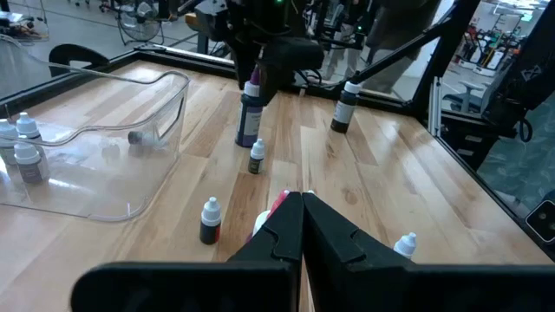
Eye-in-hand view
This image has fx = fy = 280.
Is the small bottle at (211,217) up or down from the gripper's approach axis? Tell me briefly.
You'd move down.
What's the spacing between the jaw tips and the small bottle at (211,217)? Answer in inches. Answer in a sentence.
The small bottle at (211,217) lies roughly 6.3 inches from the fingertips.
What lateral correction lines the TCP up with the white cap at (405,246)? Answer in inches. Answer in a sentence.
The side offset from the fingertips to the white cap at (405,246) works out to 4.2 inches right.
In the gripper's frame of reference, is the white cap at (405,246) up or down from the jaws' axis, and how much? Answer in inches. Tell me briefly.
Shift 4.4 inches down.
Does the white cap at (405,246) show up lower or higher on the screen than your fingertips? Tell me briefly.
The white cap at (405,246) is lower in the frame.
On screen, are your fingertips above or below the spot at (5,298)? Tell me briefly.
The fingertips appear above the spot at (5,298) in the picture.
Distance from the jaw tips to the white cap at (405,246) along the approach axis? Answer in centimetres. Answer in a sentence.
The remaining forward travel before the fingers are even with the white cap at (405,246) is 12.1 centimetres.
